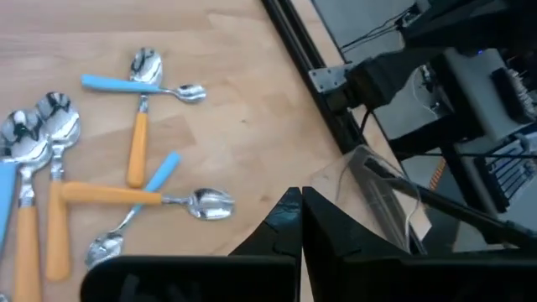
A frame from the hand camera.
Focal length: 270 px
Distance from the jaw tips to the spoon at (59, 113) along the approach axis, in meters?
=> 0.185 meters
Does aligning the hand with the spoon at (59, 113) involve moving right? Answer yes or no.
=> No
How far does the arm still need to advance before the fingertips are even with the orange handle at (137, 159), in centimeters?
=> 20.9 centimeters
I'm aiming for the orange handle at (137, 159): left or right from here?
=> Left
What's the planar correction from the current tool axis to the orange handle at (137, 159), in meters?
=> Left: 0.173 meters, down: 0.064 meters
